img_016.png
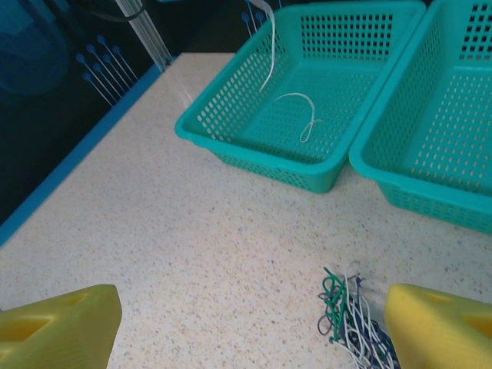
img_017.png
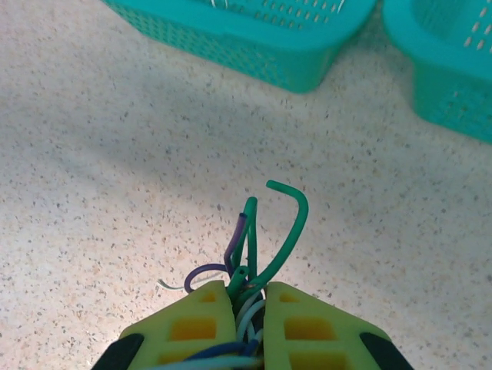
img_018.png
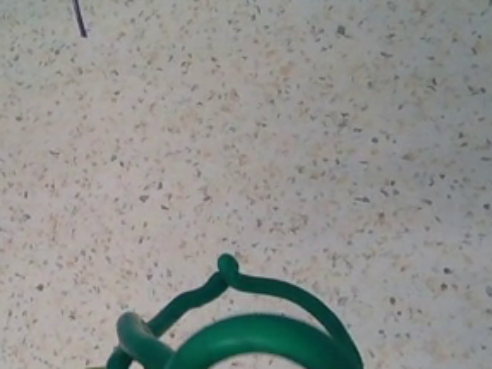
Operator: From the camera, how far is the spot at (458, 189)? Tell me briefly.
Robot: About 24.8 centimeters.
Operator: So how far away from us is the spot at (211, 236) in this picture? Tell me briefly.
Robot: About 28.4 centimeters.
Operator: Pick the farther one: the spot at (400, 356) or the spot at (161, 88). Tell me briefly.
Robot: The spot at (161, 88).
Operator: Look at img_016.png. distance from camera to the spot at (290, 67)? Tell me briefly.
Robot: Around 60.8 centimeters.
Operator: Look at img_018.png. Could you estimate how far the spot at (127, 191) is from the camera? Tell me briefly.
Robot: 30.5 centimeters.
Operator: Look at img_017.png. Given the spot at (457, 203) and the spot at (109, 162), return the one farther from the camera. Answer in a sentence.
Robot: The spot at (109, 162), it's more distant.
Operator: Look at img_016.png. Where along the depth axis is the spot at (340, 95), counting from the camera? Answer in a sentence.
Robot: It's about 52.4 centimeters away.
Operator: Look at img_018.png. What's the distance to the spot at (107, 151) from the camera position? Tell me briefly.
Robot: Depth: 31.3 centimeters.
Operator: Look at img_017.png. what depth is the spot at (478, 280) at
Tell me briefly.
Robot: About 19.1 centimeters.
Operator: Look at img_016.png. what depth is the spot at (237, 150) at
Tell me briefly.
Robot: Somewhere near 37.9 centimeters.
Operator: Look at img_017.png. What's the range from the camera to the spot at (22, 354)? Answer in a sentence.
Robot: I'd estimate 24.2 centimeters.
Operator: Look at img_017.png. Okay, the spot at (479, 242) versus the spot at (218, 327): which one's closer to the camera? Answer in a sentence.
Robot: The spot at (218, 327) is closer.
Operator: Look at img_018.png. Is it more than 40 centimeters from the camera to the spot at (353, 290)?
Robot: no
